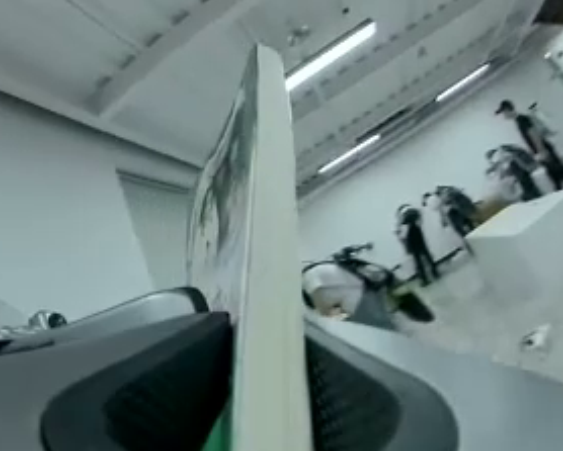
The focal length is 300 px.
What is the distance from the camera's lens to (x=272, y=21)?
202.4 centimetres

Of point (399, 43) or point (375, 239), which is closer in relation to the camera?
point (399, 43)

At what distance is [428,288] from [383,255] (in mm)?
933

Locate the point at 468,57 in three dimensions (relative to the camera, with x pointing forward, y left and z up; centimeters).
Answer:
(426.0, -322.4, 267.6)

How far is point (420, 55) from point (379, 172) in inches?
84.24

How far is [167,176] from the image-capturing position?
276.0cm

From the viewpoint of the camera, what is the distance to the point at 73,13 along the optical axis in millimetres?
1182

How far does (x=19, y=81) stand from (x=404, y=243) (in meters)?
5.357

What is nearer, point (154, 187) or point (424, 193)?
point (154, 187)

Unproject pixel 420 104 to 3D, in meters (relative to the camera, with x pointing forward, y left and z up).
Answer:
(4.803, -2.434, 2.015)

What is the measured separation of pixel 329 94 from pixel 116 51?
94.00 inches

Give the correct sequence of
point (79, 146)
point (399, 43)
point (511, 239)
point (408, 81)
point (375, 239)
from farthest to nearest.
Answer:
1. point (375, 239)
2. point (408, 81)
3. point (399, 43)
4. point (511, 239)
5. point (79, 146)

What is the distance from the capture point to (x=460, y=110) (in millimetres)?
4889

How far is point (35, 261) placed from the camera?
122.3cm

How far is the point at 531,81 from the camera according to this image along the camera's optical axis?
4.389 metres

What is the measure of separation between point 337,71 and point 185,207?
7.504 feet

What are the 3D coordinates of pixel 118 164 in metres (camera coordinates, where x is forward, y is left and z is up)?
(2.127, 1.256, 0.441)

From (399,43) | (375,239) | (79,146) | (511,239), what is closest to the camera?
(79,146)

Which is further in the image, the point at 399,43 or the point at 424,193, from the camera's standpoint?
the point at 424,193

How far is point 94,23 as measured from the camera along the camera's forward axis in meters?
1.308

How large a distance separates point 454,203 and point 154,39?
4873 millimetres

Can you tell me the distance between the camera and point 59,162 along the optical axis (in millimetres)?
1587

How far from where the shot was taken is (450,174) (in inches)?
197.12
